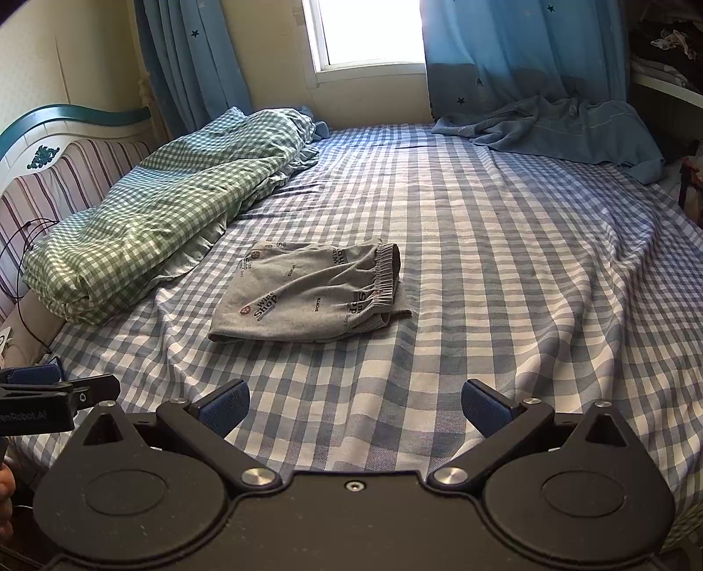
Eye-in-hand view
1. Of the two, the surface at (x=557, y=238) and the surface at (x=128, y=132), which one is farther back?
The farther one is the surface at (x=128, y=132).
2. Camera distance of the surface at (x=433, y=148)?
It's 38.4 inches away.
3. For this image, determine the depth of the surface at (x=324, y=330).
Somewhere near 16.3 inches.
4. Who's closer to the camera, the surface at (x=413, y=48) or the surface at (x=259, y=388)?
The surface at (x=259, y=388) is in front.
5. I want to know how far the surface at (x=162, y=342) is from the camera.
Maybe 17.8 inches.
